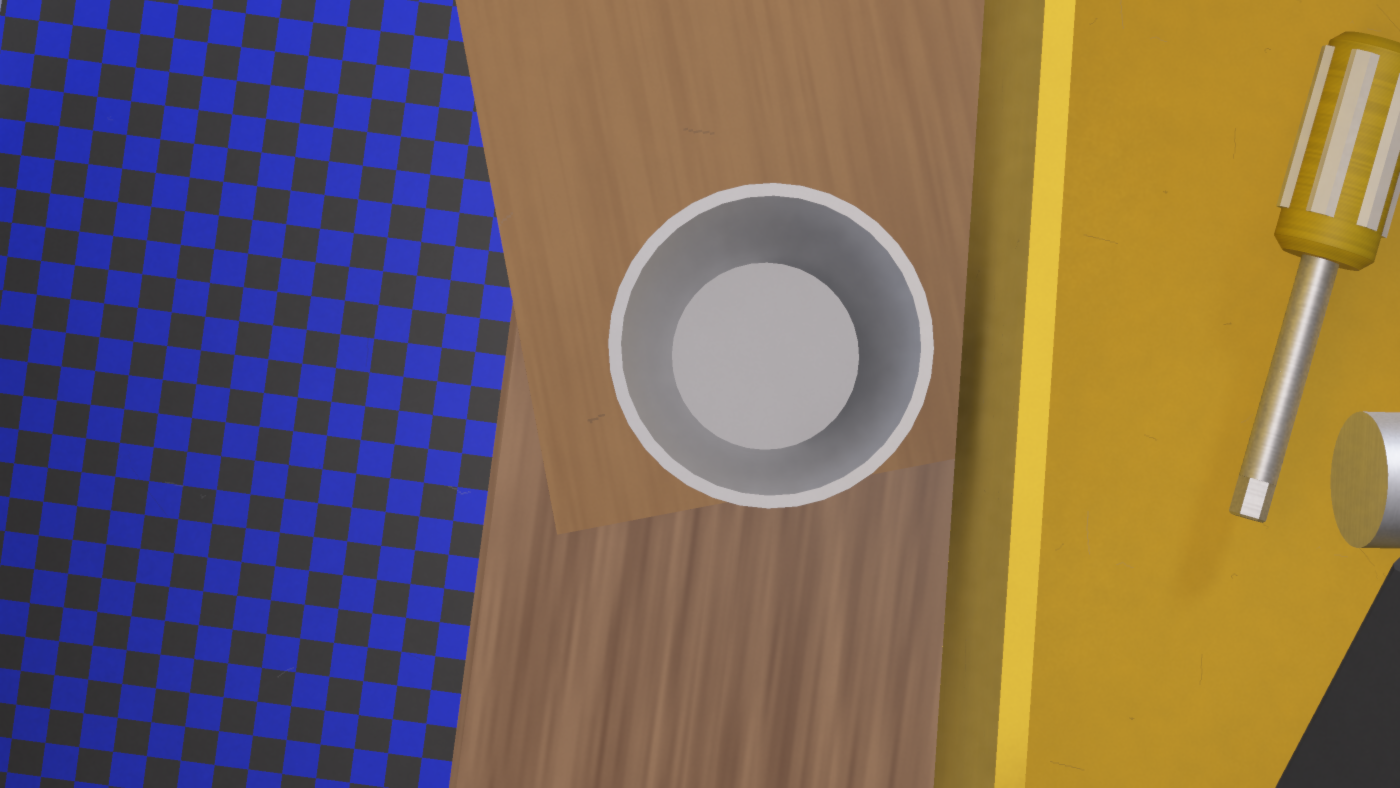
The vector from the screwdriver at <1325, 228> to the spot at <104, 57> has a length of 914 mm.
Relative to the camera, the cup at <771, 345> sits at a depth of 1145 mm.
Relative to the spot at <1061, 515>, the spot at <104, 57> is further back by 782 mm.
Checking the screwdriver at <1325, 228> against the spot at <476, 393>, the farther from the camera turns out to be the spot at <476, 393>.
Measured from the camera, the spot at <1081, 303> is 1147 mm away.
